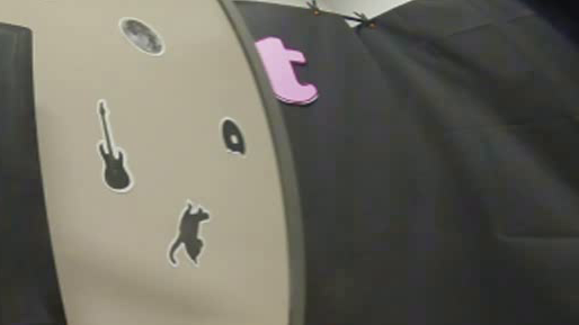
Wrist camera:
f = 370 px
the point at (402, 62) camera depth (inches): 49
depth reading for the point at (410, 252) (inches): 43
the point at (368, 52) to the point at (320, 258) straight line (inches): 31
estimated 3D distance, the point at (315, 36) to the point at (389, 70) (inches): 11
